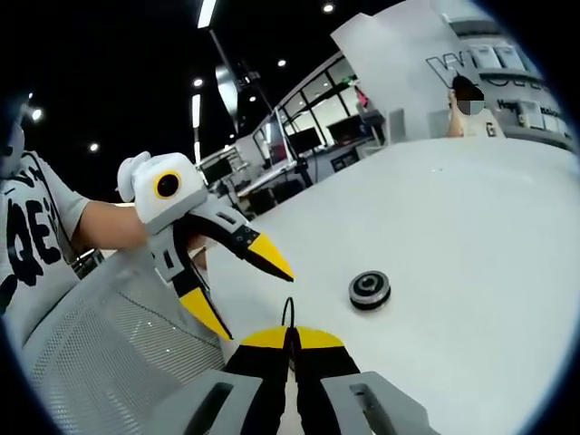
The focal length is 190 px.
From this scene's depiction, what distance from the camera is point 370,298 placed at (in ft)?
0.522

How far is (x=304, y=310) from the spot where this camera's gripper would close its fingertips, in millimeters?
85

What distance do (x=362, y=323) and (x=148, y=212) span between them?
22.5 centimetres

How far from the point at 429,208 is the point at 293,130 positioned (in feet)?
14.620

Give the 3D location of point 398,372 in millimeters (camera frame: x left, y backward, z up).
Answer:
(-80, -98, -107)

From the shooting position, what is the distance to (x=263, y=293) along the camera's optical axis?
26.7 centimetres

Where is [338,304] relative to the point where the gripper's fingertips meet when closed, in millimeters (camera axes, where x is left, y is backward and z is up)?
(-45, -64, -18)

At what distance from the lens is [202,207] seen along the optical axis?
189 mm

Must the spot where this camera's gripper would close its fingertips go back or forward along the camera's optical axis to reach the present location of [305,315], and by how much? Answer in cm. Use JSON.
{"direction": "forward", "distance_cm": 7.1}

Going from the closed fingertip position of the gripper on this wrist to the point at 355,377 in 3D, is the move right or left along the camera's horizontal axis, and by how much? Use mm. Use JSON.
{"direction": "right", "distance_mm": 19}

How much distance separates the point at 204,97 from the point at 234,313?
3246 millimetres

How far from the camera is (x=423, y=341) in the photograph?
10.8 cm

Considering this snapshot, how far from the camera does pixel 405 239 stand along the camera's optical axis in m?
0.224

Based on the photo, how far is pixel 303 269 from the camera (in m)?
0.276

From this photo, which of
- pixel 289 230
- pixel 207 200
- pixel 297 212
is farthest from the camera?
pixel 297 212

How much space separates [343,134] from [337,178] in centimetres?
247.5

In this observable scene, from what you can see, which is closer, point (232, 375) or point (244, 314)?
point (232, 375)

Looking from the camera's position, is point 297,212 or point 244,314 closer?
point 244,314

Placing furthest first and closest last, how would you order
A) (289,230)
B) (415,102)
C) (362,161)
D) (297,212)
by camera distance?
(415,102)
(362,161)
(297,212)
(289,230)

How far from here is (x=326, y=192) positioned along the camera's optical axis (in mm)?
564

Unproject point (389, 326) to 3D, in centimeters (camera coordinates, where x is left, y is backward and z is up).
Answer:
(-8.6, -13.8, -8.5)

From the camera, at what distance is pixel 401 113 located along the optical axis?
1.388m

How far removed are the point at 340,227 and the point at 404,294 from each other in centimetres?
19.4

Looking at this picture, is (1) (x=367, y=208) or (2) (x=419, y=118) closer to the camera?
(1) (x=367, y=208)

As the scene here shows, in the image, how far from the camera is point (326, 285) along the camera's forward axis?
0.225 metres

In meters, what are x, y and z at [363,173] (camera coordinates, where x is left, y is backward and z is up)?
(-0.234, -0.579, 0.184)

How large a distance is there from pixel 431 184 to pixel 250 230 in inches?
14.20
